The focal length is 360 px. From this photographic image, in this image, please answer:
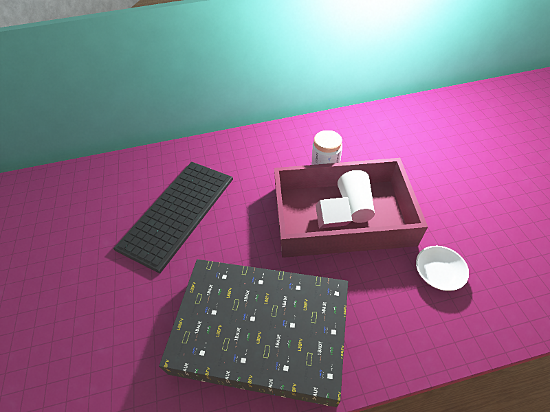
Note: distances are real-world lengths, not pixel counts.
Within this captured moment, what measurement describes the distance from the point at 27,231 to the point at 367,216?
0.80 m

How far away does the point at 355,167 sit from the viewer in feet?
2.81

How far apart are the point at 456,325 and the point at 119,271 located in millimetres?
695

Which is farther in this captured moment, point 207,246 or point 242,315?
point 207,246

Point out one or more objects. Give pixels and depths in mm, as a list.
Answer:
- keyboard [173,217]: 848 mm
- box [333,212]: 780 mm
- cup [357,195]: 797 mm

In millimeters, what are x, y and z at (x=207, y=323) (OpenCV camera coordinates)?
(-121, 210, 647)

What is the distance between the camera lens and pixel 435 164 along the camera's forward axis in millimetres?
939

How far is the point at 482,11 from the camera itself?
992 mm

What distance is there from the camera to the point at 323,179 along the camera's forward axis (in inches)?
34.71

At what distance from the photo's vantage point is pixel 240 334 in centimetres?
63.1

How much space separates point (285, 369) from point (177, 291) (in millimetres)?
285

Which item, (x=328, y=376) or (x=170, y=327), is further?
(x=170, y=327)

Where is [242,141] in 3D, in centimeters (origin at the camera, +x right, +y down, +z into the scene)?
(-9.3, -18.2, 102.3)

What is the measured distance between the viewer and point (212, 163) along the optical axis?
0.97 metres

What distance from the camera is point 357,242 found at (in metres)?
0.76

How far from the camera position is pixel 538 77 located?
114.8 centimetres

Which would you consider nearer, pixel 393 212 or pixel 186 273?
pixel 186 273

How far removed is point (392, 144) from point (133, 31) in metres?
0.70
